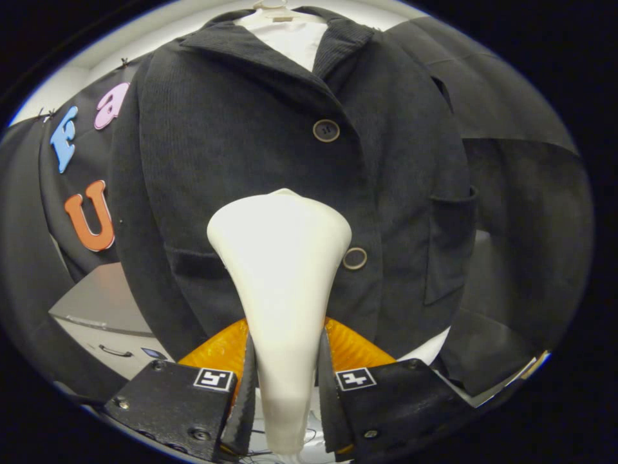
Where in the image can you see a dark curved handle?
(115, 350)

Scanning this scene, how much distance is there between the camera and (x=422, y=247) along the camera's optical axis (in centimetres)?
20.6

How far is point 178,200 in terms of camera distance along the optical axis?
138 millimetres

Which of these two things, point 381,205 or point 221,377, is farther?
point 381,205

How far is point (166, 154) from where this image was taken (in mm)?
129

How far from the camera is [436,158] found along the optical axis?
7.32 inches

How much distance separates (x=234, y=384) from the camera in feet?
0.19

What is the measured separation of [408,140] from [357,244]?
13.6 cm

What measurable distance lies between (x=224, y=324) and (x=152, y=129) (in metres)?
0.22

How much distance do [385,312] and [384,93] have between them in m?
0.28

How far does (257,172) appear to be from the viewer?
0.484 ft

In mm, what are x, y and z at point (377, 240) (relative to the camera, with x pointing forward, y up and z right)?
(181, -8, 62)

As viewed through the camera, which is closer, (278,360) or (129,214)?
(278,360)

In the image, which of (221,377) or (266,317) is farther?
(266,317)

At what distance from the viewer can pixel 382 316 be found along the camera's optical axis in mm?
208

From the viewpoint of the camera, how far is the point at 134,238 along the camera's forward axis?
0.14 meters

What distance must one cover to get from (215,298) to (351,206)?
149 mm

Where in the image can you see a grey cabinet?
(94, 303)

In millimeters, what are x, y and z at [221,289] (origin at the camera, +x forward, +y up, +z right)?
(163, -57, -76)
